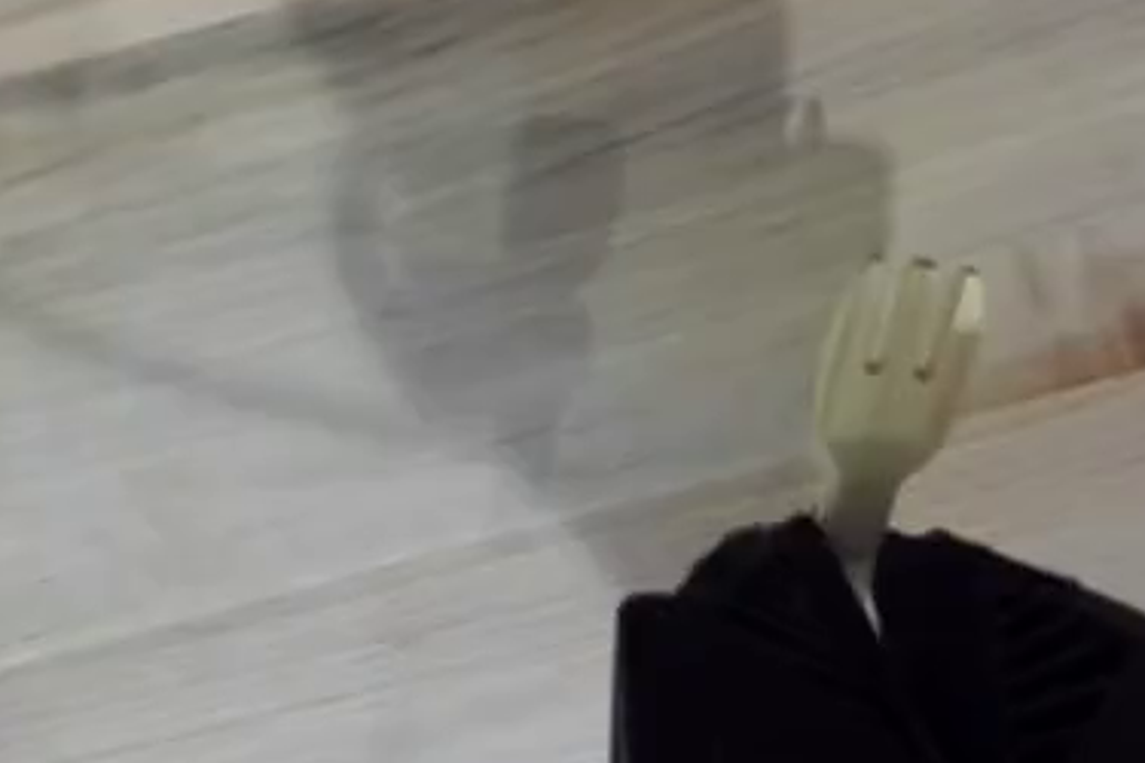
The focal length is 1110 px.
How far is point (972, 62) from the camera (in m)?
0.248
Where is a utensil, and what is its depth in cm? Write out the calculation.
Location: (896, 373)
Endpoints: (812, 387), (949, 428)
Span in pixels = sqrt((949 - 812)**2 + (428 - 387)**2) = 143 px
Physical span ~ 2.5 cm
Distance = focal length * physical span / span in pixels = 1110 * 2.5 / 143 = 19.4 cm
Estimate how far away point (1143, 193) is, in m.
0.270
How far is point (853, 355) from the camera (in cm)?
18.9
